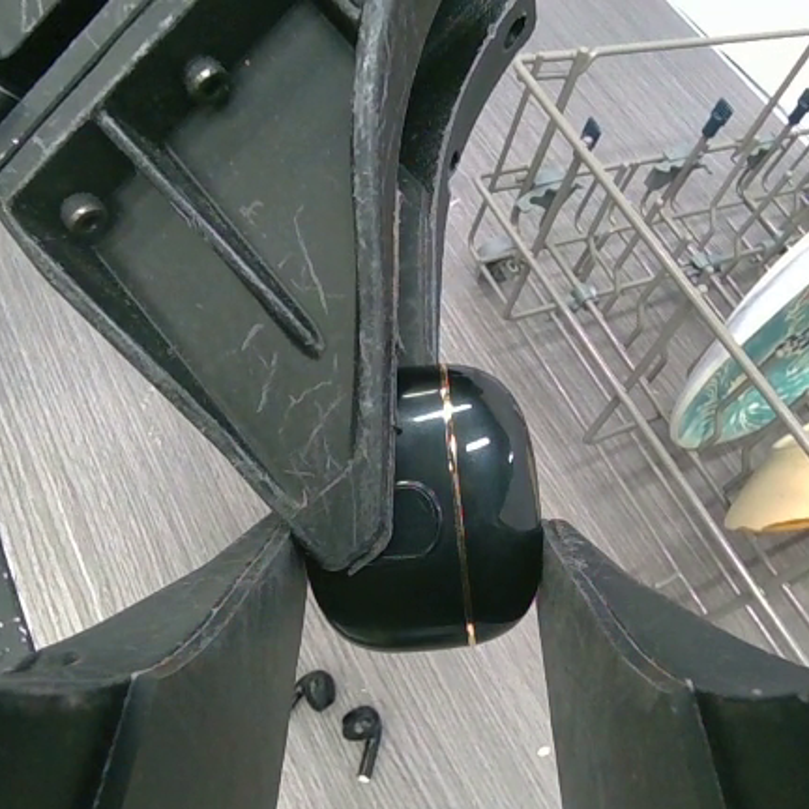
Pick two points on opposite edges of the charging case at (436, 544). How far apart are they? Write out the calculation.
Actual span ≈ 5.3 cm
Endpoints: (384, 650), (510, 395)
Apparent span = √((510 − 384)² + (650 − 395)²) = 284 px
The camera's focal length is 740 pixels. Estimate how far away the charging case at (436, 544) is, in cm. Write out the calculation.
Distance = focal length × actual span / apparent span = 740 × 5.3 / 284 = 13.8 cm
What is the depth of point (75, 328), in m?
0.405
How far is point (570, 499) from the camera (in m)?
0.420
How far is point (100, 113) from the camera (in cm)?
10.8
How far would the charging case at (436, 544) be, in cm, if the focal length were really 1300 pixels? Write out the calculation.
Distance = focal length × actual span / apparent span = 1300 × 5.3 / 284 = 24.3 cm
